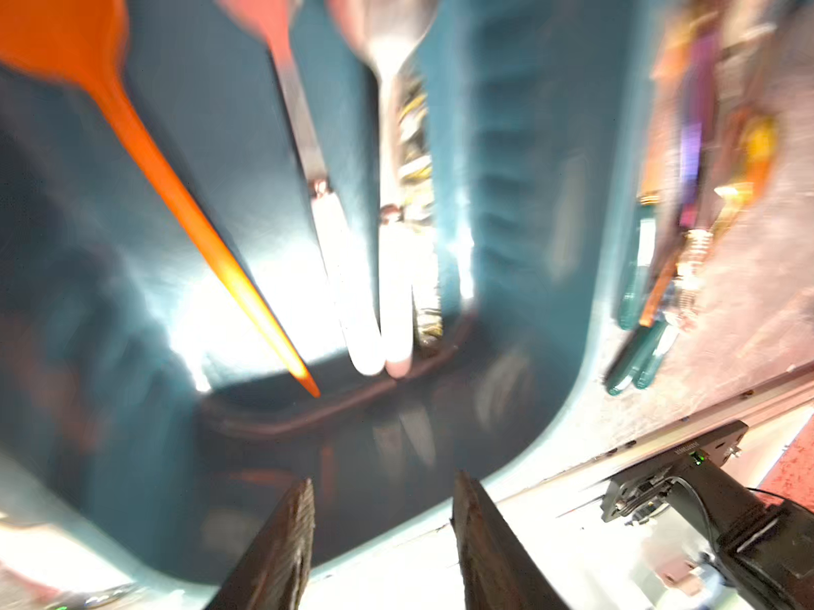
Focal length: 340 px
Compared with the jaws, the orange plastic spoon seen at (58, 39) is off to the left.
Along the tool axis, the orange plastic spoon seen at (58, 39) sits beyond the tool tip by 4.1 centimeters.
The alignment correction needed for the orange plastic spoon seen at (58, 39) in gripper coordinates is 8.1 centimeters to the left and 10.4 centimeters up.
